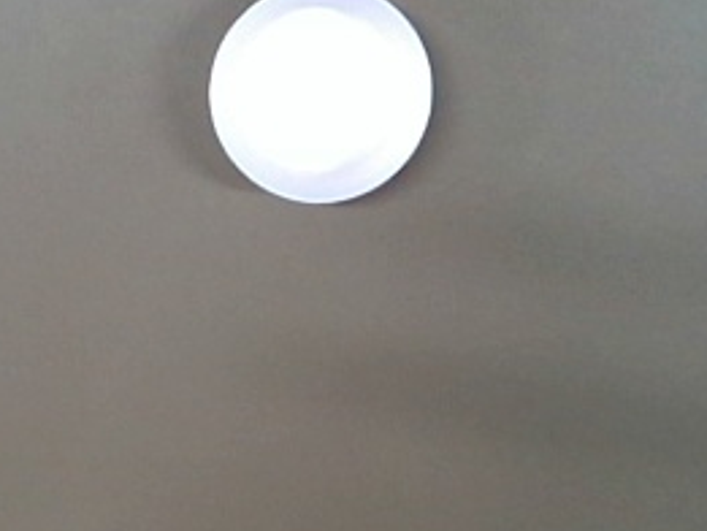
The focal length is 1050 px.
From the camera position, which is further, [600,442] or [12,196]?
[600,442]

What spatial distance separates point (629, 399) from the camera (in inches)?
26.21

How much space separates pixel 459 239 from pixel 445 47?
0.113m

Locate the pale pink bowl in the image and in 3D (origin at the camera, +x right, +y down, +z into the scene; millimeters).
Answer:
[320, 90], at (-20, -100, 606)

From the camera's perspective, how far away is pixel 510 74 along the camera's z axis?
2.050 ft

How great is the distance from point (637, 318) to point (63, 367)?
348 millimetres

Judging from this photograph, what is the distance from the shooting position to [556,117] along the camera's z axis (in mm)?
631

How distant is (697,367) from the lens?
66.6cm

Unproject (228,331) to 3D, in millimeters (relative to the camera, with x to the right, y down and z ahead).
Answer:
(-77, 40, 637)

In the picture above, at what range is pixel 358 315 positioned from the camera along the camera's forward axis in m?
0.643

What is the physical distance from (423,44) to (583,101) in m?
0.098

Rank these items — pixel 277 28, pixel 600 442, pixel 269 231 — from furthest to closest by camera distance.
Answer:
pixel 600 442 > pixel 269 231 > pixel 277 28

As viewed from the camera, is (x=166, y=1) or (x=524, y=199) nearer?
(x=166, y=1)

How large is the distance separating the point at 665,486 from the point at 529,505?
8.3 cm

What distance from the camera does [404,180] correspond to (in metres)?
0.631

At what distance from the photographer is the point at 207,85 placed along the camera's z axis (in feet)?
2.007

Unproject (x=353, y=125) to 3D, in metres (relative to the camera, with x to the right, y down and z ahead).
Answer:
(-0.001, -0.080, 0.608)

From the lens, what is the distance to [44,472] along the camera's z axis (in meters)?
0.643
